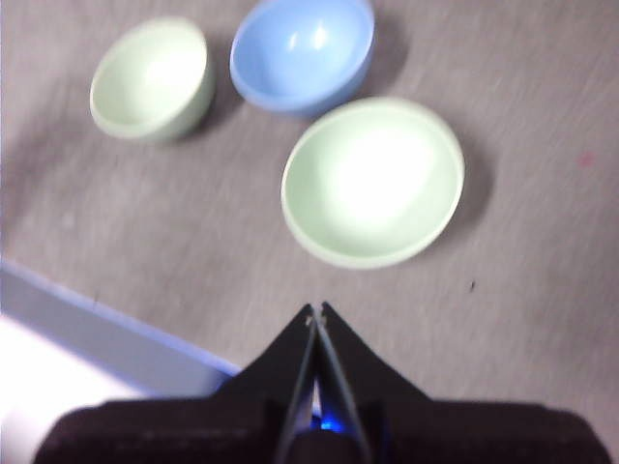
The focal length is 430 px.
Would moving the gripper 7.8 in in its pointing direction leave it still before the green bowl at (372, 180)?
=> yes
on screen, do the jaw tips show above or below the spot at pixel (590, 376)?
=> above
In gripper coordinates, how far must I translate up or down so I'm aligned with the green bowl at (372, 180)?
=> down by 1.0 in
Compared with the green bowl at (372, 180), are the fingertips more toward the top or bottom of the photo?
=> bottom
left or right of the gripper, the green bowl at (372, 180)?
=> right
